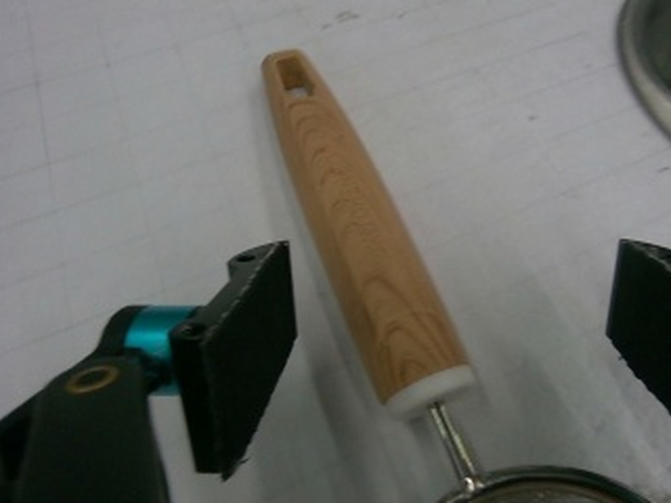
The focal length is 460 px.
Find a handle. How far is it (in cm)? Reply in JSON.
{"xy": [386, 296], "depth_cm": 9.7}
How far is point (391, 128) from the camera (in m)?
0.150
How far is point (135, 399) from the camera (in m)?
0.052
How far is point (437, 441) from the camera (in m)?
0.104
